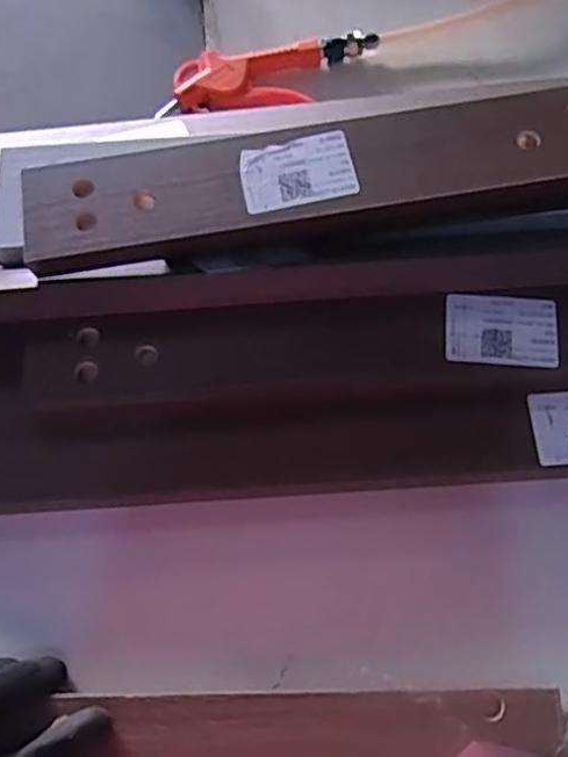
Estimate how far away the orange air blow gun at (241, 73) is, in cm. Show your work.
Endpoints: (174, 73), (377, 46)
True size ≈ 19.0 cm
Size in pixels = √((377 - 174)² + (73 - 46)²) = 205 px
Focal length ≈ 720 px
Distance from the camera = focal length × true size / size in pixels = 720 × 19.0 / 205 = 66.7 cm
